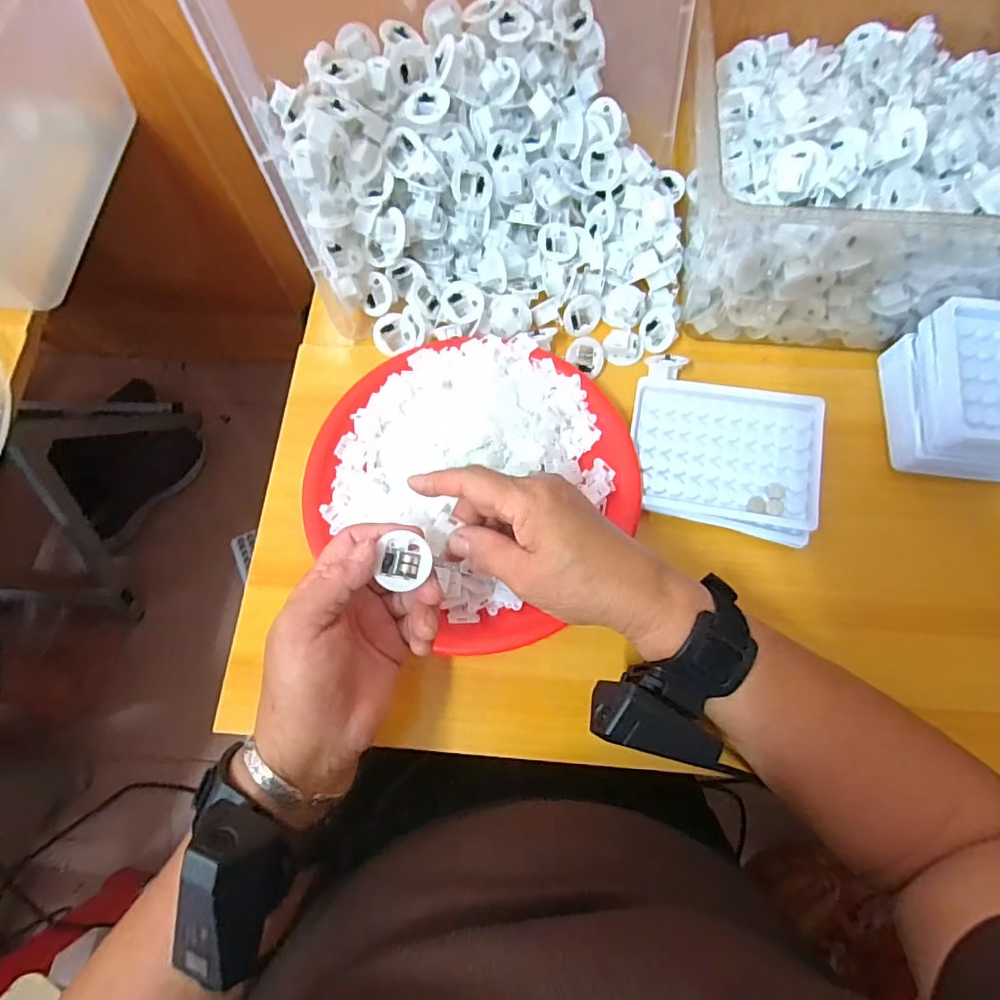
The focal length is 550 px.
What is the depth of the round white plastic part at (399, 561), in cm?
30.7
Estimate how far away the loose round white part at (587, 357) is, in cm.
42.4
